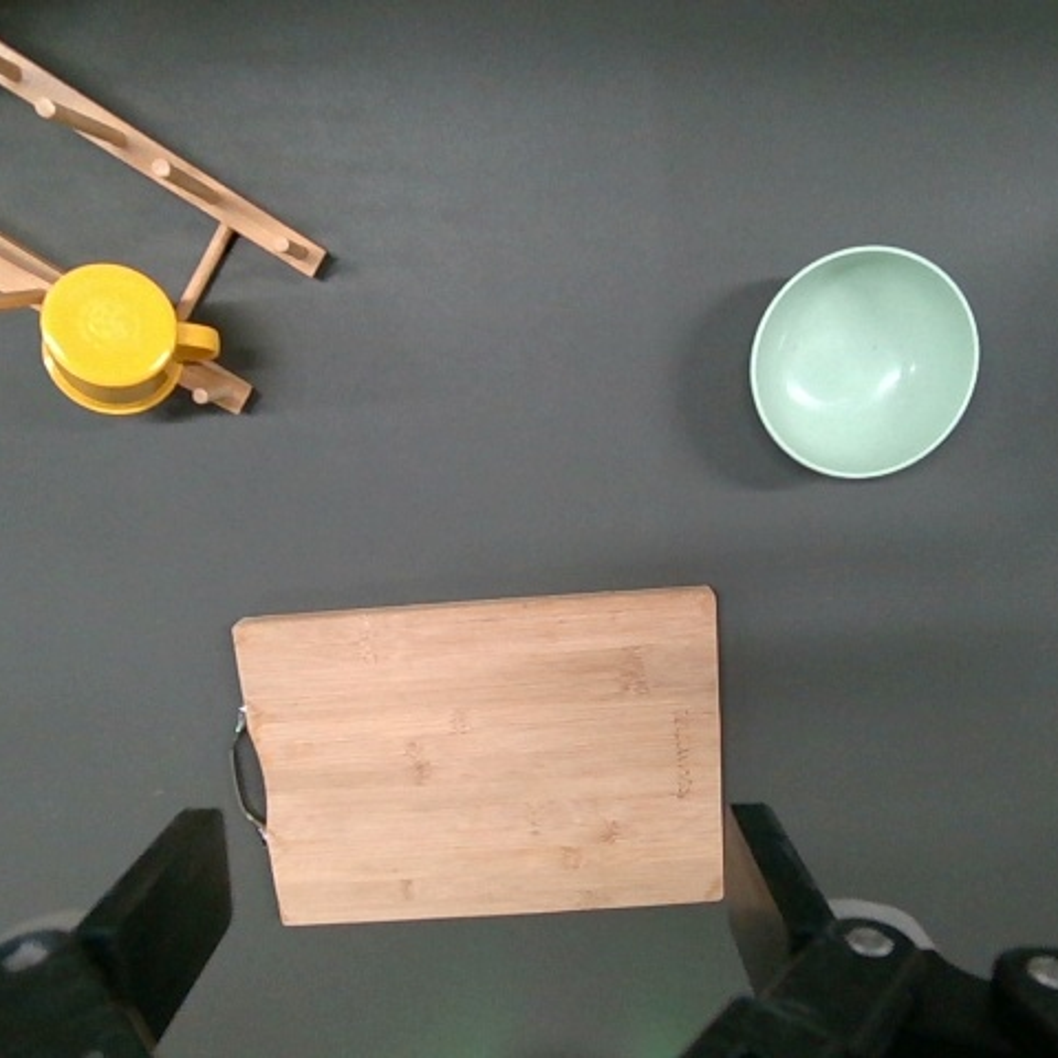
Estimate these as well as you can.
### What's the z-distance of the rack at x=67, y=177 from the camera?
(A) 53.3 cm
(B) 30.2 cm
(A) 53.3 cm

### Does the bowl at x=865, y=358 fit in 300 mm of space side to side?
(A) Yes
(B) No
(A) Yes

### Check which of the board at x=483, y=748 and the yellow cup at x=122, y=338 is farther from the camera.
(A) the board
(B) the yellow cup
(A) the board

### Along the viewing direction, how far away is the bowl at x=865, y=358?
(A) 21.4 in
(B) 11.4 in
(A) 21.4 in

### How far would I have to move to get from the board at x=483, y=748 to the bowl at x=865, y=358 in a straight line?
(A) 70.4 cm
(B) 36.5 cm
(B) 36.5 cm

